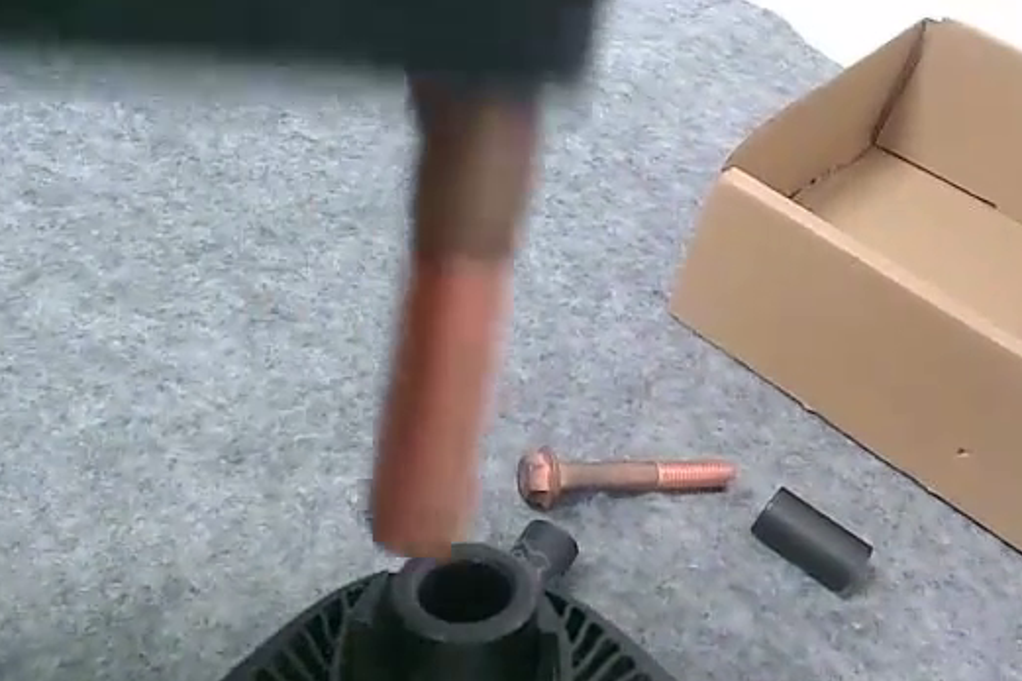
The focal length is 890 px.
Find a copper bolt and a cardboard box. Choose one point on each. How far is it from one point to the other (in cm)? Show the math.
Copper bolt: at (544, 477), depth ≈ 27.9 cm
Cardboard box: at (901, 236), depth ≈ 39.7 cm
Gap across the image ≈ 19.4 cm
Depth gap = 39.7 - 27.9 = 11.8 cm
Total distance = sqrt(gap across the image^2 + depth gap^2) = sqrt(19.4^2 + 11.8^2) = 22.7 cm
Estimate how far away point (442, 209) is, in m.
0.082
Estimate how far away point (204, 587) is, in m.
0.259
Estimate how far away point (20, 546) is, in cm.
25.9
